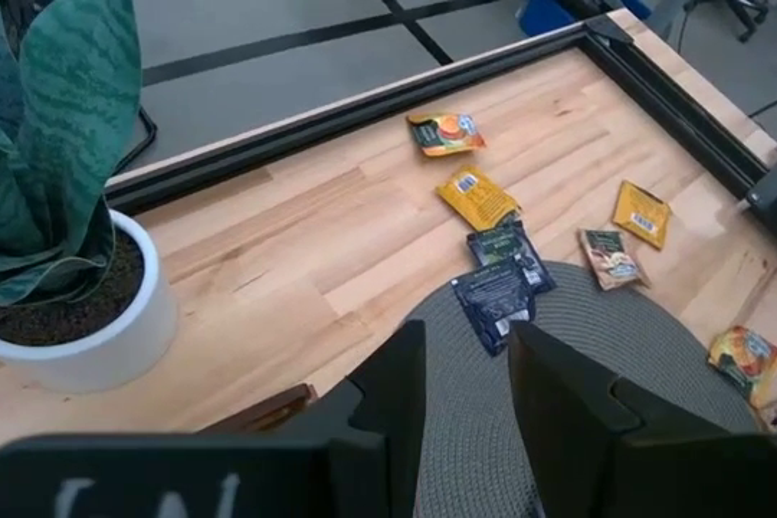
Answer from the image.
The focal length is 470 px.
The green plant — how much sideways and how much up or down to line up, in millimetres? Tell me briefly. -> I'd say 166 millimeters to the left and 52 millimeters up.
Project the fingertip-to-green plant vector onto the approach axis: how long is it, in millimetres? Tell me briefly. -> Something like 105 millimeters.
